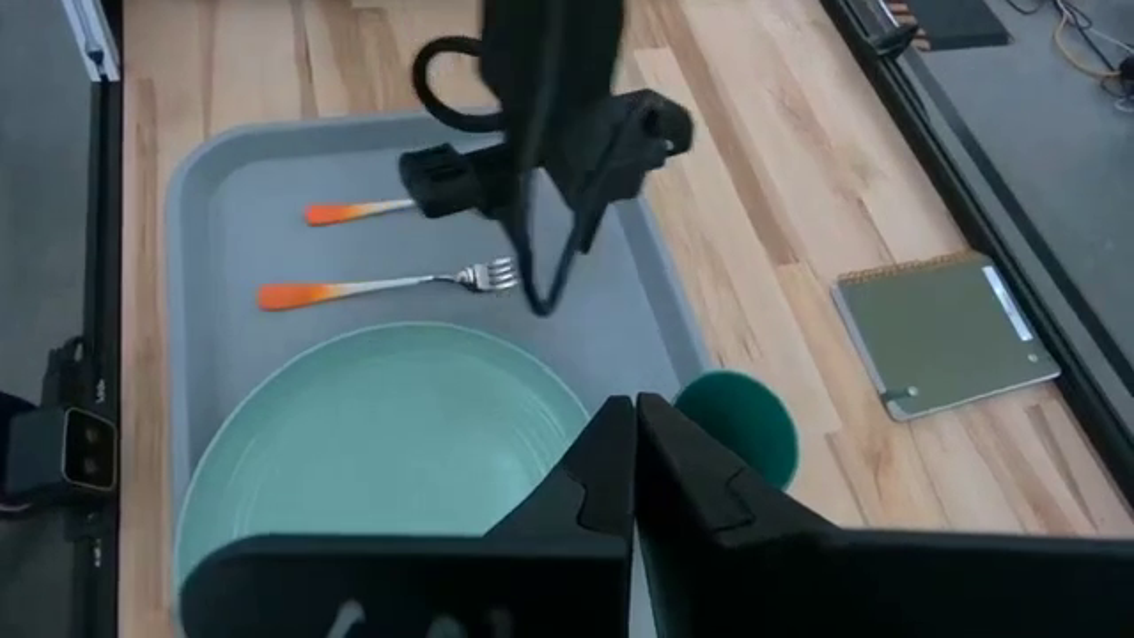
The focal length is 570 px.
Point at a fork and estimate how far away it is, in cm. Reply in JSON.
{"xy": [486, 277], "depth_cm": 45.5}
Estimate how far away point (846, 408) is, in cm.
46.6
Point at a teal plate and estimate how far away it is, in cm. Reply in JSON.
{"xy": [403, 433], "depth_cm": 38.4}
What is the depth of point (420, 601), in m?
0.033
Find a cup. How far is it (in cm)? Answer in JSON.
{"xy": [737, 410], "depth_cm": 35.7}
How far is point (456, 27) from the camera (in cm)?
57.4
